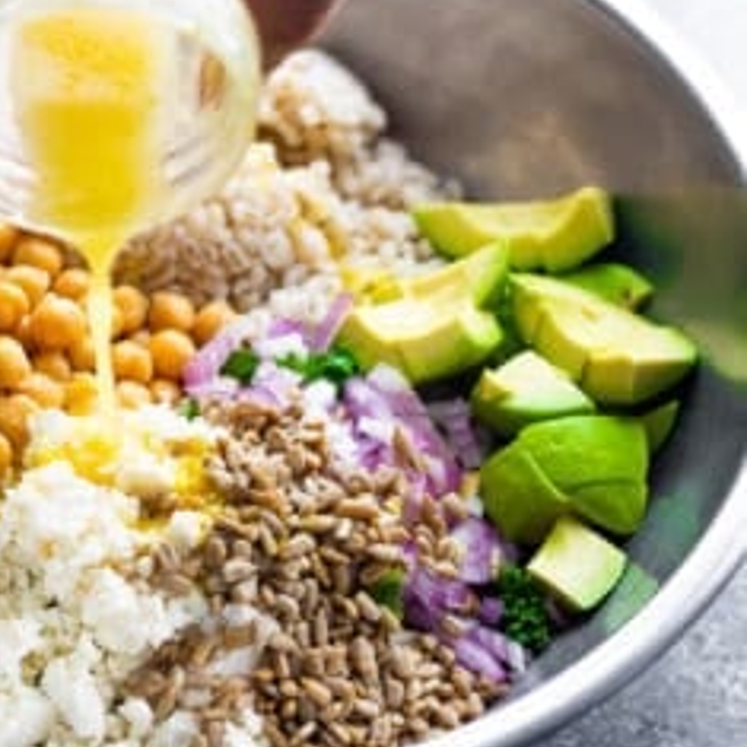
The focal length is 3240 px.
I'd like to know which is nearer the camera: the glass jar @ [100, 39] or the avocado slice @ [526, 227].
=> The glass jar.
